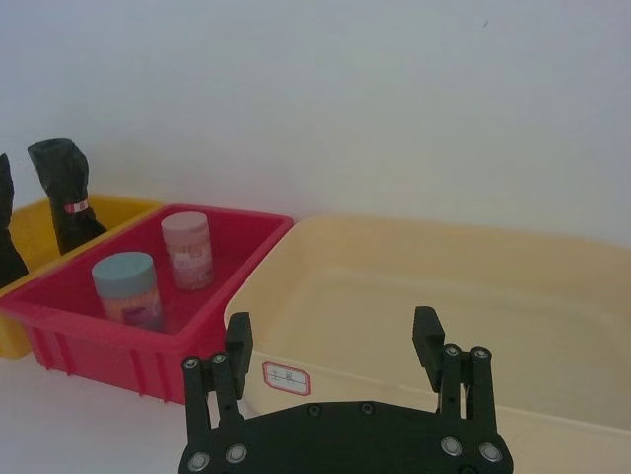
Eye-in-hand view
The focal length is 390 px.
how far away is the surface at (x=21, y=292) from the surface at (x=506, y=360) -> 42.0 centimetres
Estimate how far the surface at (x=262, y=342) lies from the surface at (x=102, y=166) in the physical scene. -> 35.3 centimetres
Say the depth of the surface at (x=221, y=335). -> 31.7 centimetres
